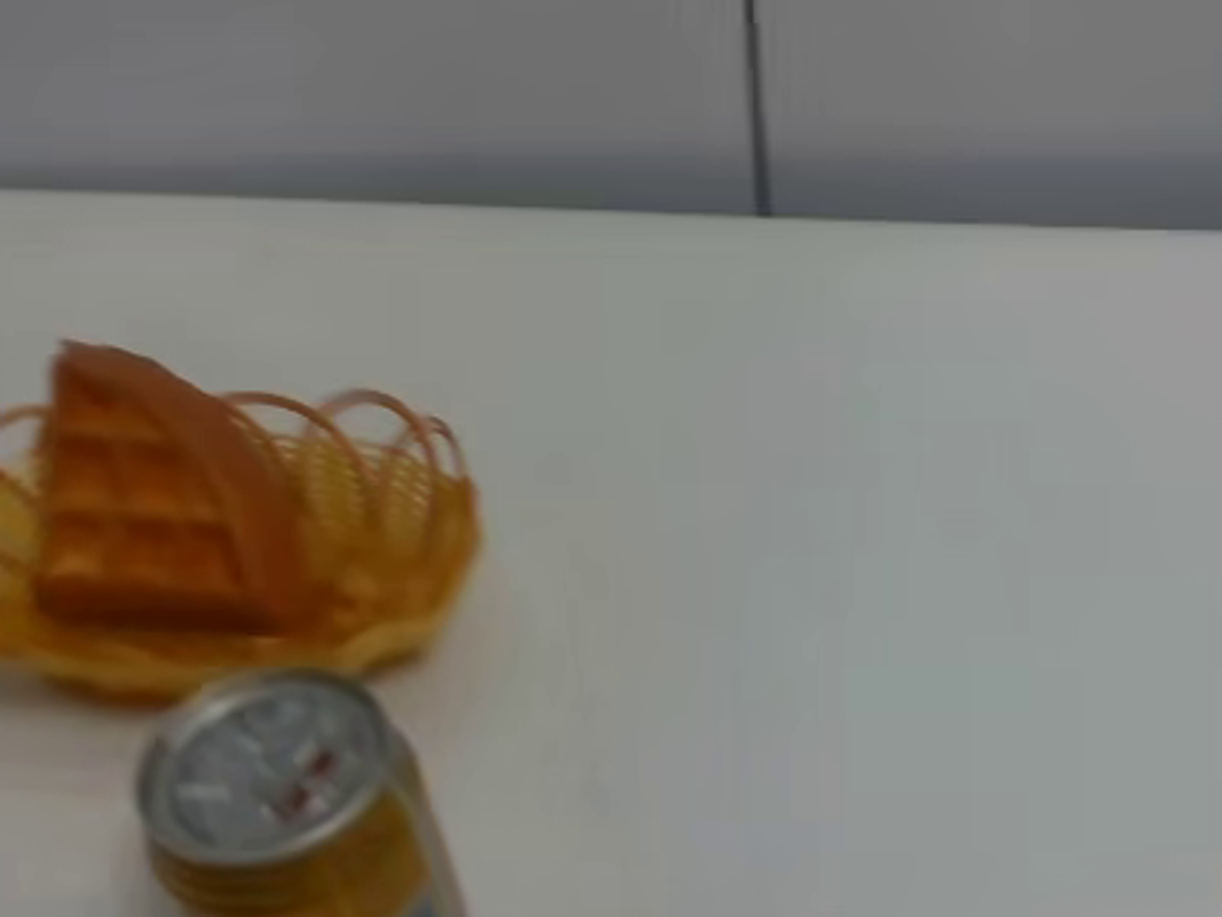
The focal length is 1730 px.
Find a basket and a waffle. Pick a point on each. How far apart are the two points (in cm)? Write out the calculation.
Basket: at (401, 521), depth ≈ 55.1 cm
Waffle: at (153, 492), depth ≈ 51.1 cm
Difference across the image ≈ 6.2 cm
Depth difference = 55.1 - 51.1 = 4.0 cm
Distance = √(difference across the image² + depth difference²) = √(6.2² + 4.0²) = 7.4 cm
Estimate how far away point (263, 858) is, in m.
0.382
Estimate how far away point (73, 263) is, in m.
0.695
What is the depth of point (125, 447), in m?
0.514
